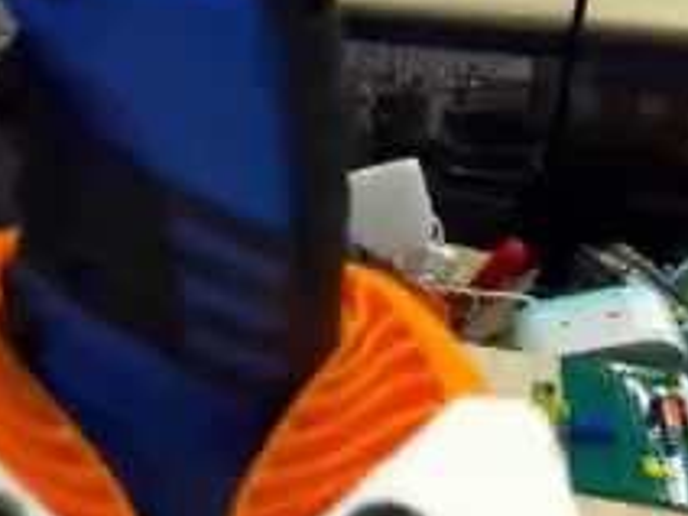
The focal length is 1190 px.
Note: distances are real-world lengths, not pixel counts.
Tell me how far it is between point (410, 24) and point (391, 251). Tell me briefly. Between point (410, 24) and point (391, 251), the distance is 106 centimeters.
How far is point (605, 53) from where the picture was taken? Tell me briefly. The camera's distance to point (605, 53) comes out to 215 centimeters.
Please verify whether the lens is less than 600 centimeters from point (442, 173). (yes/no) Yes.
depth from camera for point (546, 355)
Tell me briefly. The distance from the camera to point (546, 355) is 98 centimeters.
